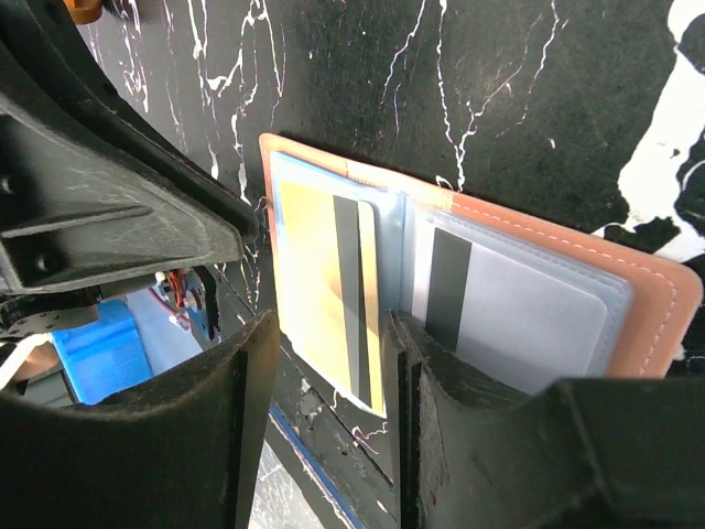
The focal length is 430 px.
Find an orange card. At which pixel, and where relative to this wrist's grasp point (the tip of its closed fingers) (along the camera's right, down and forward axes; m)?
(314,276), offset (-0.008, -0.014, 0.031)

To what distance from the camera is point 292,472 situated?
318mm

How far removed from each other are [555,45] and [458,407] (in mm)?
76

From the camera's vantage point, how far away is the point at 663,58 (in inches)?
2.99

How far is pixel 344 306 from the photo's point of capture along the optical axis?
169 millimetres

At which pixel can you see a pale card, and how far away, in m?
(529, 314), 0.106 m

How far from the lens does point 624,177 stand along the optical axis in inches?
3.43

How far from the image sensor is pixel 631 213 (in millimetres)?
88

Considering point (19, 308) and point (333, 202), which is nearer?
point (333, 202)

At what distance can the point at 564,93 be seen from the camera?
9.0 centimetres

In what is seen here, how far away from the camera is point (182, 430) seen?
60 mm

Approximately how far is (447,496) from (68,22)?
0.673 ft

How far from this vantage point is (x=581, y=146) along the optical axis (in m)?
0.091

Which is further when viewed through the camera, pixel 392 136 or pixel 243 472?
pixel 392 136

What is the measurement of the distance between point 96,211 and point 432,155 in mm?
122

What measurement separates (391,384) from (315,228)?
68 millimetres

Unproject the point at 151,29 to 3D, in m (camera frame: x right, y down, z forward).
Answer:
(-0.118, -0.140, 0.250)

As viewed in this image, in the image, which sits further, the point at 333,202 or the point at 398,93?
the point at 333,202

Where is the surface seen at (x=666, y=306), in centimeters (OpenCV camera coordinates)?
(6.3, 0.8, 8.6)
